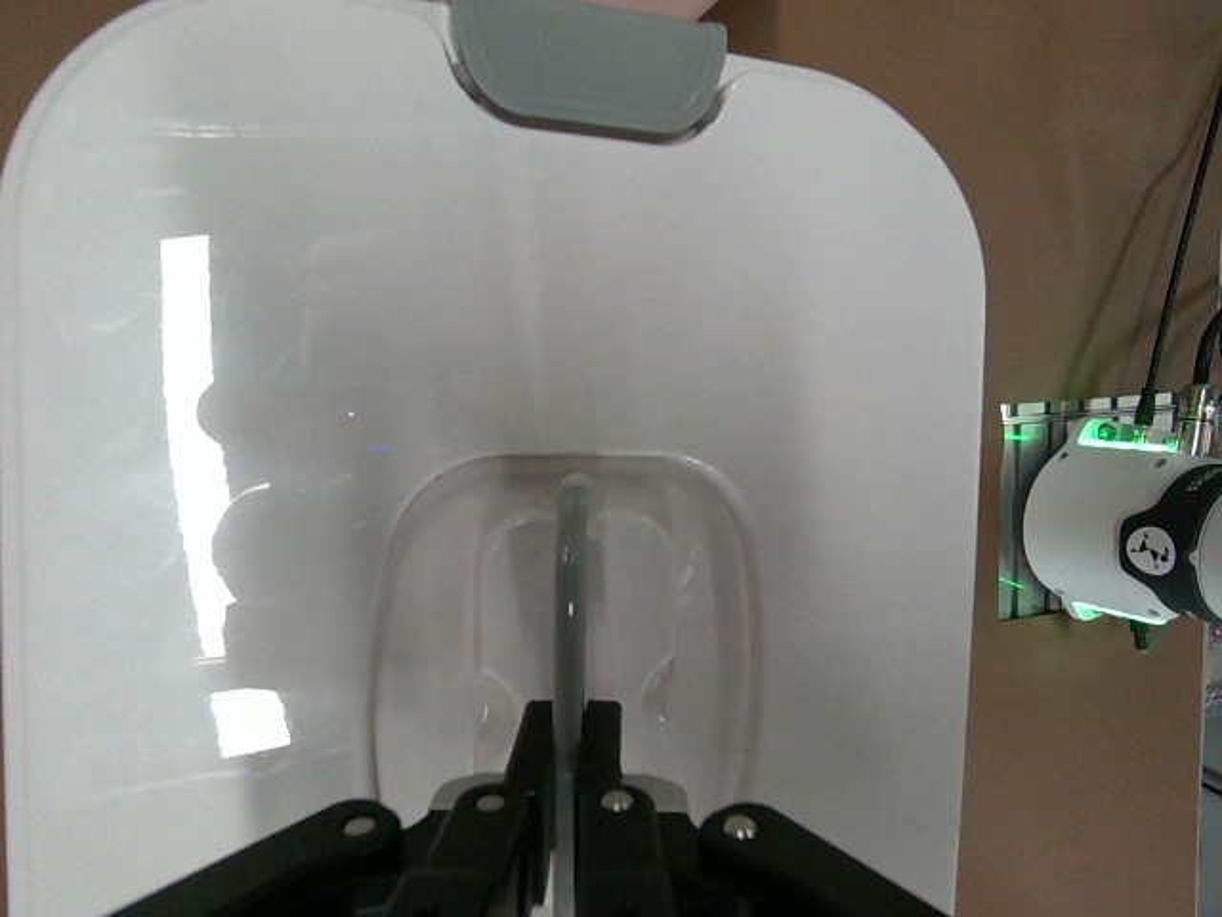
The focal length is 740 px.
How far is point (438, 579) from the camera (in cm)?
19.2
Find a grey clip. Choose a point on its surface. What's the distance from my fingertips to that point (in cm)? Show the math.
Where the fingertips would meet: pixel (570, 746), depth ≈ 16.4 cm
Grey clip: pixel (569, 65), depth ≈ 18.3 cm
Ahead = object depth - fingertip depth = 18.3 - 16.4 = 1.9 cm
Right of the fingertips ≈ -0.1 cm
Down from the fingertips ≈ -16.2 cm
Straight-line distance = sqrt(ahead^2 + right^2 + down^2) = sqrt(1.9^2 + (-0.1)^2 + (-16.2)^2) = 16.3 cm
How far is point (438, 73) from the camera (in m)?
0.18
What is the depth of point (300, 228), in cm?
17.7
